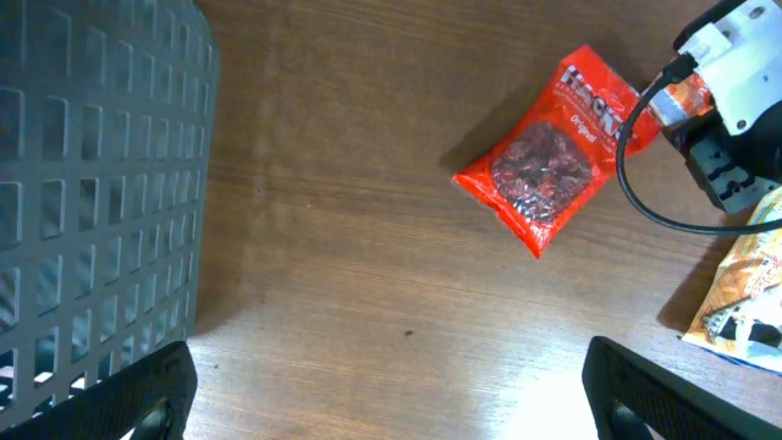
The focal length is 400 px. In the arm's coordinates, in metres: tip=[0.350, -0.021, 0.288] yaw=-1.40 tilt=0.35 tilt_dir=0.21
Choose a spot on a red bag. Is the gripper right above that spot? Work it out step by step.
Red bag: pixel (535, 179)
Going straight down, the gripper lands at: (394, 222)
Error right in the picture ≈ 0.125 m
Error up in the picture ≈ 0.044 m
Picture right, in the arm's axes = (cos(yaw), sin(yaw)) = (cos(-1.40), sin(-1.40)) = (0.170, -0.985)
Picture up, in the arm's axes = (-sin(yaw), cos(yaw)) = (0.985, 0.170)
Move = error right × picture right + error up × picture up = 0.125 × (0.170, -0.985) + 0.044 × (0.985, 0.170) = (0.065, -0.116) m
Target = tip + move = (0.350, -0.021) + (0.065, -0.116) = (0.415, -0.137) m
Distance to move = √(0.065² + (-0.116)²) = 0.133 m
Lined up (within 0.02 m)? 0.133 ≥ 0.02, so no
